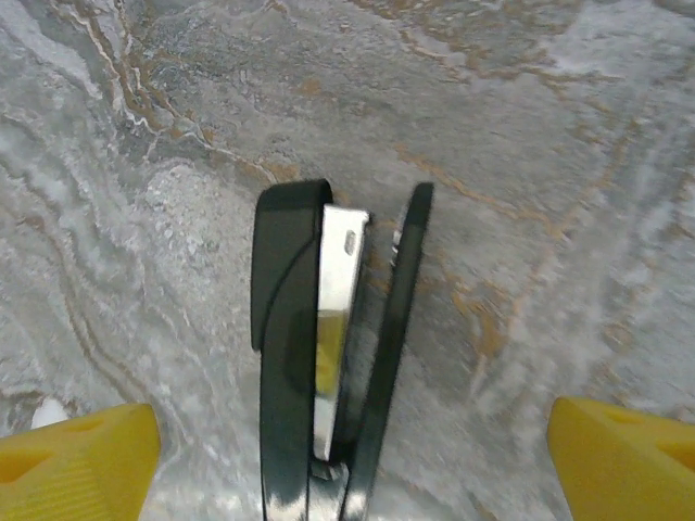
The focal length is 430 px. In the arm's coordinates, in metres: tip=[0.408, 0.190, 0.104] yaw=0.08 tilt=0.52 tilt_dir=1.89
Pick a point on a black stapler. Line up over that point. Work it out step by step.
Black stapler: pixel (289, 358)
Where the gripper would land: (374, 370)
Gap right in the image ≈ -0.029 m
Gap up in the image ≈ 0.004 m
Image right, in the arm's axes = (cos(yaw), sin(yaw)) = (cos(0.08), sin(0.08)) = (0.997, 0.080)
Image up, in the arm's axes = (-sin(yaw), cos(yaw)) = (-0.080, 0.997)
Move = gap right × image right + gap up × image up = -0.029 × (0.997, 0.080) + 0.004 × (-0.080, 0.997) = (-0.029, 0.002) m
Goal = tip + move = (0.408, 0.190) + (-0.029, 0.002) = (0.379, 0.192) m
Distance to move = √((-0.029)² + 0.002²) = 0.029 m
Lined up already (within 0.02 m)? 0.029 ≥ 0.02, so no
